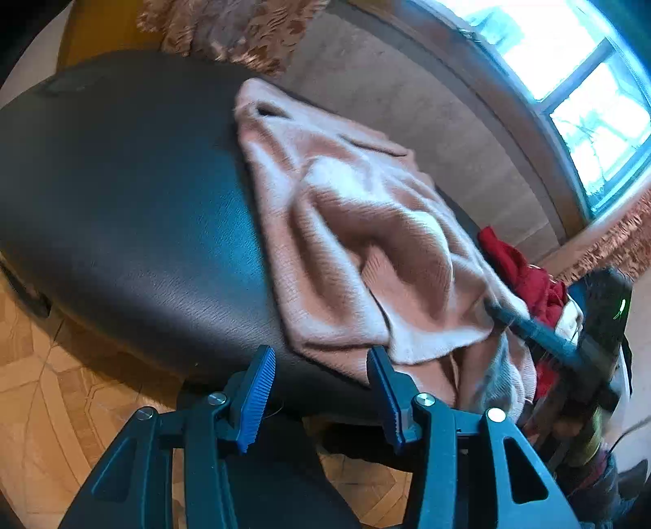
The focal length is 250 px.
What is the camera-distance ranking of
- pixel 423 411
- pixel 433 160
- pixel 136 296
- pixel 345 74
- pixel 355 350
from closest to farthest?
pixel 423 411
pixel 136 296
pixel 355 350
pixel 345 74
pixel 433 160

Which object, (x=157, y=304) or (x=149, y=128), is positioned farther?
(x=149, y=128)

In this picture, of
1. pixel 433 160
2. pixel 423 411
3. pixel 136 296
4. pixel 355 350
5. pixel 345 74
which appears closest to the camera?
pixel 423 411

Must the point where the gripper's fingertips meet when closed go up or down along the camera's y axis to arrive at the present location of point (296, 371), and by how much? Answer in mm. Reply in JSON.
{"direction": "down", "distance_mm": 31}

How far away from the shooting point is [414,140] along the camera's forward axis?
0.721 m

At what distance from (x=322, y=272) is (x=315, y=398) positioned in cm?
9.8

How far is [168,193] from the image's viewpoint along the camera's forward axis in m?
0.188

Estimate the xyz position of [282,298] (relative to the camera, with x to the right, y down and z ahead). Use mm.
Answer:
(-28, 14, 179)

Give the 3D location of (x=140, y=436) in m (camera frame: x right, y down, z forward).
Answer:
(-0.056, 0.048, 0.050)

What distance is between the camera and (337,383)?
0.590ft

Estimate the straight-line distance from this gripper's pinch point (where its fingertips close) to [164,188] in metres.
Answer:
0.198

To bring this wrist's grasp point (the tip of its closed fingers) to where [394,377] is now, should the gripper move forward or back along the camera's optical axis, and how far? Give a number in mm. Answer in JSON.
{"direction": "back", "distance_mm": 42}

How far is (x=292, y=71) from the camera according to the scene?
0.585 m

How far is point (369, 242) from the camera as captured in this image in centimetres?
22.6

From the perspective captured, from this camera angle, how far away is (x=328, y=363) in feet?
0.576

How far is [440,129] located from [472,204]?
1.161ft

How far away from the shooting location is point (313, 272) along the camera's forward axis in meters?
0.192

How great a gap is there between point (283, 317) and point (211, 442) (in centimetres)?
12.4

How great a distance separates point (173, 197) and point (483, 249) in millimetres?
683

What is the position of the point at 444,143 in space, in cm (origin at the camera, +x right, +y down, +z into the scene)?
(41.8, -46.5, 69.9)

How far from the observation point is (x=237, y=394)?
0.254 feet

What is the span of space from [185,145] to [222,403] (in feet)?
0.921

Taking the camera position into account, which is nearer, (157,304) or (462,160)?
(157,304)

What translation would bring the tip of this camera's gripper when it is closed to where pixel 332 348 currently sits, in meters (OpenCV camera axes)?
(0.008, 0.017, 0.049)

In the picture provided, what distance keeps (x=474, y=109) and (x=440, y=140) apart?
0.576 feet

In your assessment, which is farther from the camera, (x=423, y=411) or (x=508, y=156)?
(x=508, y=156)

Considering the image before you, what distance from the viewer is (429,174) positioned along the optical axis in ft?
2.657
